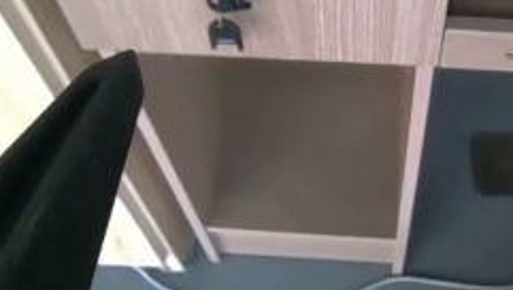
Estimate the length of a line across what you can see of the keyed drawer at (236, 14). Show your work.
Real size ≈ 28.2 cm
Edges: (63, 7), (441, 23)
Apparent size = sqrt((441 - 63)^2 + (23 - 7)^2) = 378 px
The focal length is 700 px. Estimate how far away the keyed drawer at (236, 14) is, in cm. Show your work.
Depth = focal length * real size / apparent size = 700 * 28.2 / 378 = 52.2 cm
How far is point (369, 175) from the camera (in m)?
1.001
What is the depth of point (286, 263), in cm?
105.3
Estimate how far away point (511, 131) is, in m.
1.156
